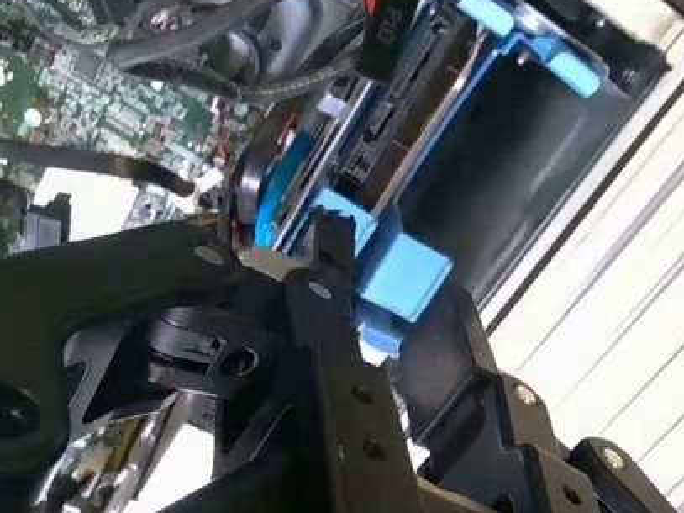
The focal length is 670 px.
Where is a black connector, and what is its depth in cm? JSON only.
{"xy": [115, 5], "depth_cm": 28.2}
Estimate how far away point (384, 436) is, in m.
0.084
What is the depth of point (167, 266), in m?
0.098
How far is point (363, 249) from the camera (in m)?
0.233
